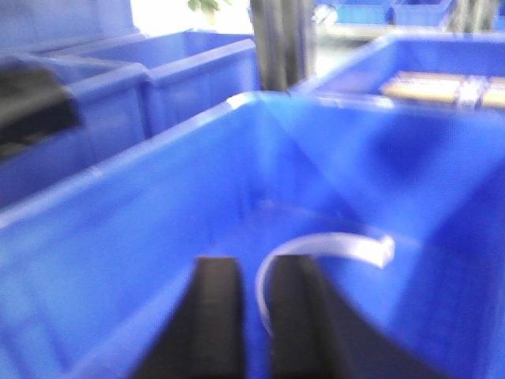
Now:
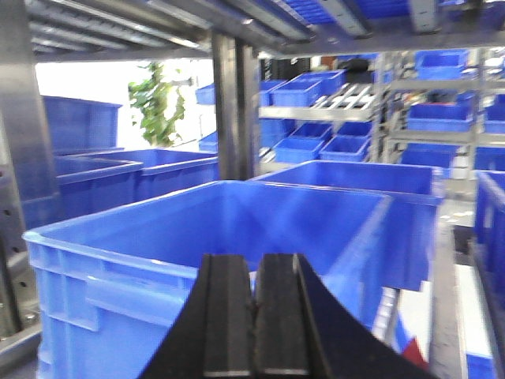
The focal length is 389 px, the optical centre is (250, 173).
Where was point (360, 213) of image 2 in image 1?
[482, 152]
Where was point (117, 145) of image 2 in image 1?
[135, 27]
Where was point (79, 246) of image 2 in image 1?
out of view
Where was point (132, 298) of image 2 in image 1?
out of view
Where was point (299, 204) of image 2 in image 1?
[374, 134]
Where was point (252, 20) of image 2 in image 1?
out of view
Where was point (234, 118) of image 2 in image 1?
out of view
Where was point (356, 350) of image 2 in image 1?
on the gripper
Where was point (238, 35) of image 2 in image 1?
out of view
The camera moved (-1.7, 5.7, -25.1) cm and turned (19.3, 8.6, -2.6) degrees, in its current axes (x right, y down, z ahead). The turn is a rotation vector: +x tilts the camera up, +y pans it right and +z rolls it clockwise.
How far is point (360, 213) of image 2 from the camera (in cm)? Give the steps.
Same point in image 1: (482, 152)
Lens distortion: small
With the camera's turn undone = (482, 152) rotated by (-19.3, -8.6, 2.6) degrees = (414, 292)
Parallax in y = 292 - 213 = 79 px
Pixels from centre = 292 - 173 = 119 px
Depth = (focal length × move down - pixels from centre × move ahead) / parallax = (389 × 5.7 - 119 × (-25.1)) / 79 = (2217.3 - (-2986.9)) / 79 = 5204.2 / 79 = 65.9 cm
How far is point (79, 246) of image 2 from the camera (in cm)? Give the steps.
Same point in image 1: out of view, so can't triangulate
Estimated depth ≈ 37.0 cm
